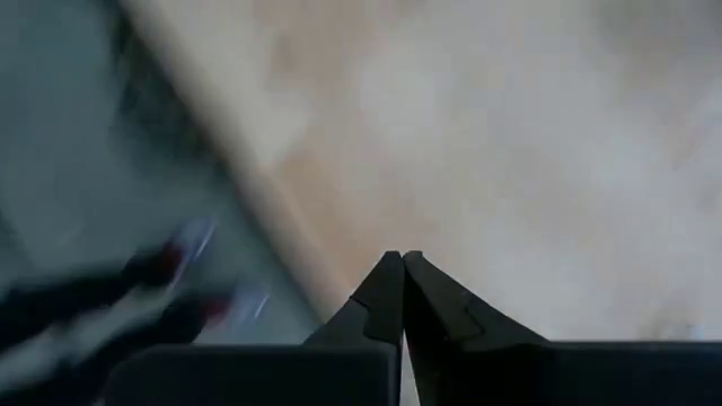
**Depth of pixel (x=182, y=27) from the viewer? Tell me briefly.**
Pixel (x=182, y=27) has a depth from the camera of 244 mm.

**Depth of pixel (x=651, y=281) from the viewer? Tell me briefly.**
Pixel (x=651, y=281) has a depth from the camera of 204 mm.

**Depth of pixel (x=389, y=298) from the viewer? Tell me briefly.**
Pixel (x=389, y=298) has a depth from the camera of 74 mm.

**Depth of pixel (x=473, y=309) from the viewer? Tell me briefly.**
Pixel (x=473, y=309) has a depth from the camera of 69 mm.

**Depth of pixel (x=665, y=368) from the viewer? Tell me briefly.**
Pixel (x=665, y=368) has a depth from the camera of 34 mm.

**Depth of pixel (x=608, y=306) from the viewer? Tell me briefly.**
Pixel (x=608, y=306) has a depth from the camera of 211 mm.

